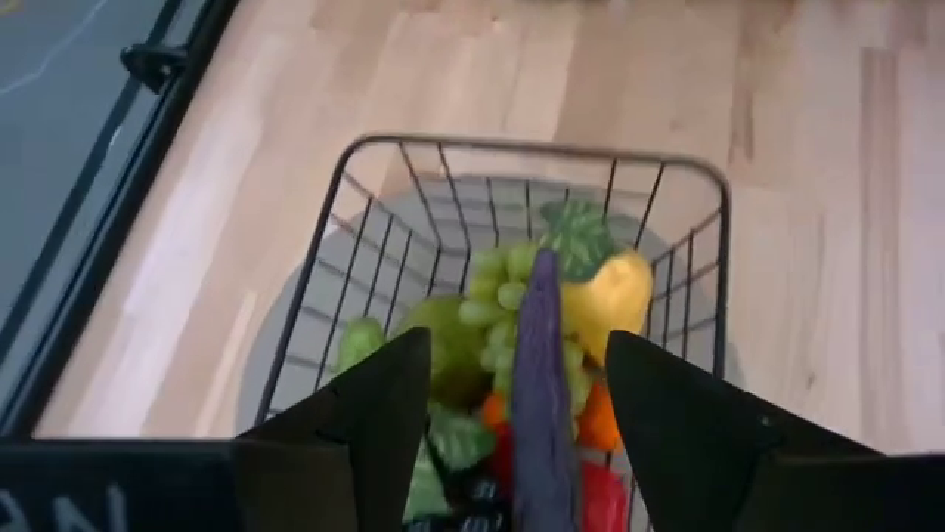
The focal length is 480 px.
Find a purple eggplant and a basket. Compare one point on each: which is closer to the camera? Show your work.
Purple eggplant: pixel (547, 494), depth ≈ 24.6 cm
Basket: pixel (394, 238), depth ≈ 43.4 cm
Comparison: 24.6 < 43.4
Answer: purple eggplant
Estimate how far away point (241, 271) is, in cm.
44.8
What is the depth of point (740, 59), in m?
0.461
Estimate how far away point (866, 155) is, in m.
0.408
